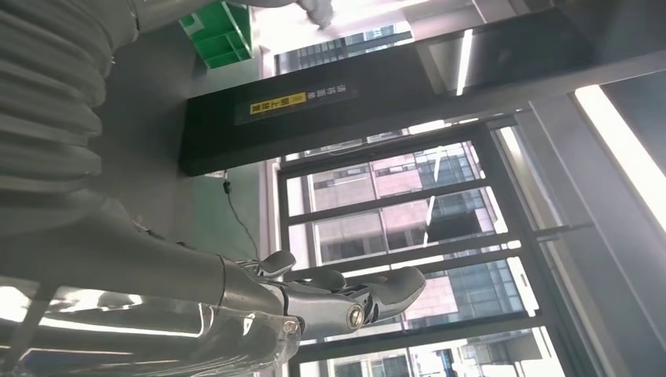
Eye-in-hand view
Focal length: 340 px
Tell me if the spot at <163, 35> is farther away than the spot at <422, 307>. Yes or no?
no
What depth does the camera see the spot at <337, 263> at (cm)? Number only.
290
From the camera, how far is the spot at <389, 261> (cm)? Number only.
279
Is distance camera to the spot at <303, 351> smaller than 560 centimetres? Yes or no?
yes
